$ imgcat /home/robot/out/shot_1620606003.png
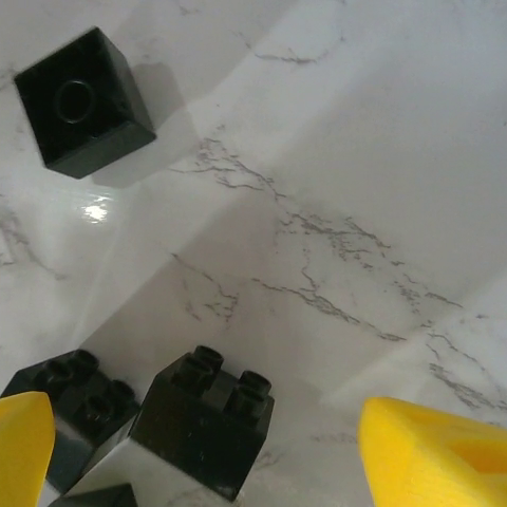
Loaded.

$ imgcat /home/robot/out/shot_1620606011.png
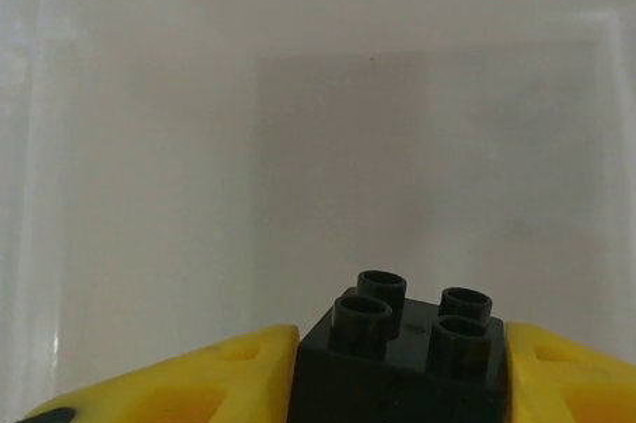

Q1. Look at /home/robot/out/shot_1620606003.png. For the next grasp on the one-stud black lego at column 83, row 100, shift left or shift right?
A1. From what I can see, left.

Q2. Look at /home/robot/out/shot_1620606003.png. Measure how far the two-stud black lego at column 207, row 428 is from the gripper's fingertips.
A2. Distance is 1 centimetre.

